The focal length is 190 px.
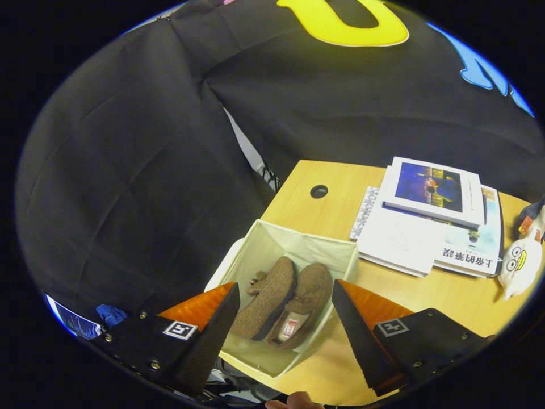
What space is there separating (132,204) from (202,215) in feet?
1.15

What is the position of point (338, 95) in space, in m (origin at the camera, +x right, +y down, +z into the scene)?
(0.187, -0.378, 0.443)

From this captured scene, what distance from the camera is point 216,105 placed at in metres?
0.70

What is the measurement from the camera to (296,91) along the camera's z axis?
50.3 centimetres

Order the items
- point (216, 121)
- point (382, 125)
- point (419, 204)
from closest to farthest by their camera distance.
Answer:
point (419, 204) < point (382, 125) < point (216, 121)

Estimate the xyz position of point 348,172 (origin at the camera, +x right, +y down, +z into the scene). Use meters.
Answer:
(0.255, -0.124, 0.584)

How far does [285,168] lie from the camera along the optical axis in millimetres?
913

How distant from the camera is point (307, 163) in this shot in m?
0.72

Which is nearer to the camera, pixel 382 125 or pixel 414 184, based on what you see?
pixel 414 184

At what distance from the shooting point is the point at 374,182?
0.51m

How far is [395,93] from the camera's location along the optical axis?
1.072ft

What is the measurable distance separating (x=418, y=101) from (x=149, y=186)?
0.94 meters

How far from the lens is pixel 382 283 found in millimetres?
309

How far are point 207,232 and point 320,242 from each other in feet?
2.39

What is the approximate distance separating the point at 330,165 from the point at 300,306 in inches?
21.51

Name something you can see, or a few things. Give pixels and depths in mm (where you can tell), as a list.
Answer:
- dark penguin toy [538,218]
- white plush toy [521,262]
- wooden desk [429,295]: 232 mm
- open cream fabric storage box [328,249]: 288 mm

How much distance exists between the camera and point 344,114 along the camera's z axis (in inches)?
19.30

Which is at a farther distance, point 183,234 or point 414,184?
point 183,234
